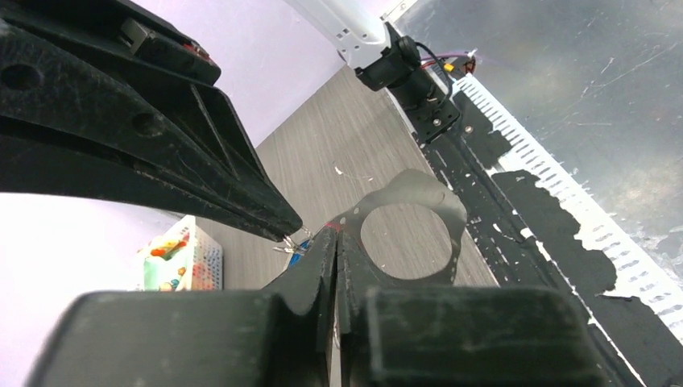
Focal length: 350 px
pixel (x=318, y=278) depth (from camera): 9.2 cm
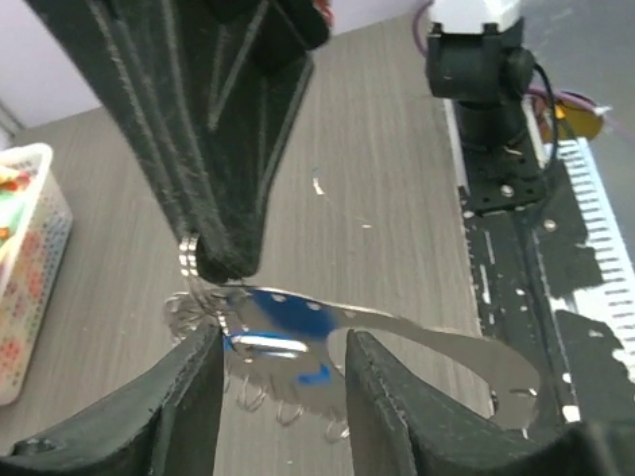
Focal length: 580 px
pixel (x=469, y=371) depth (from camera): 49.1 cm
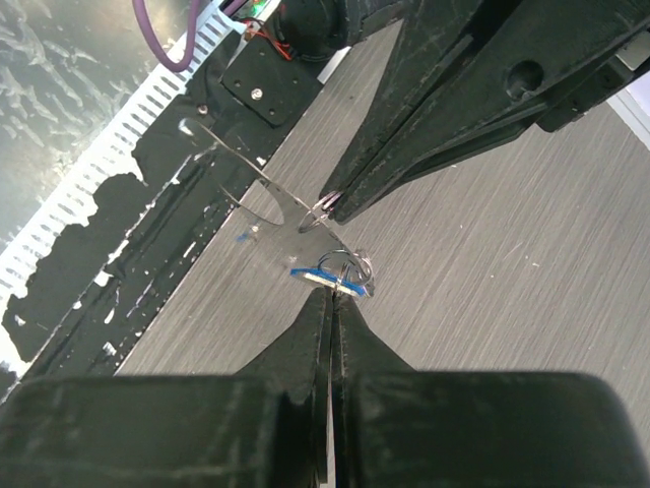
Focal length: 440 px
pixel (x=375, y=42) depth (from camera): 46.8 cm
